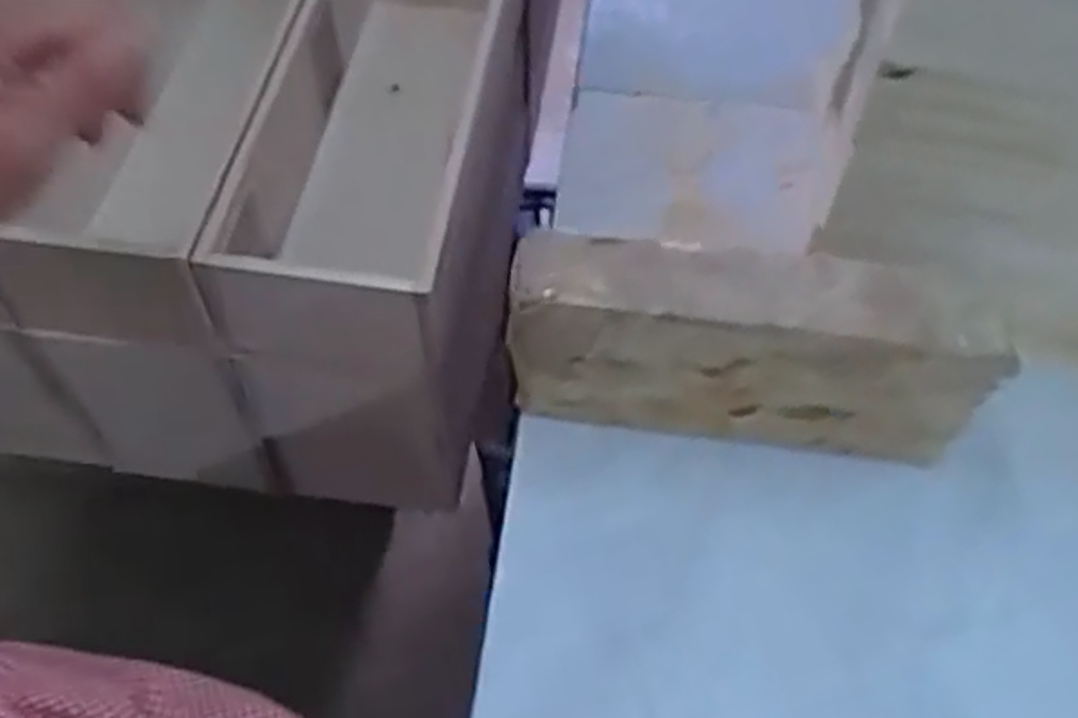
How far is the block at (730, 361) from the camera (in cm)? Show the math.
Endpoints: (509, 303), (1018, 368)
Real size ≈ 23.4 cm
Size in pixels = √((1018 − 509)² + (368 − 303)²) = 513 px
Focal length ≈ 1050 px
Depth = focal length × real size / size in pixels = 1050 × 23.4 / 513 = 47.9 cm
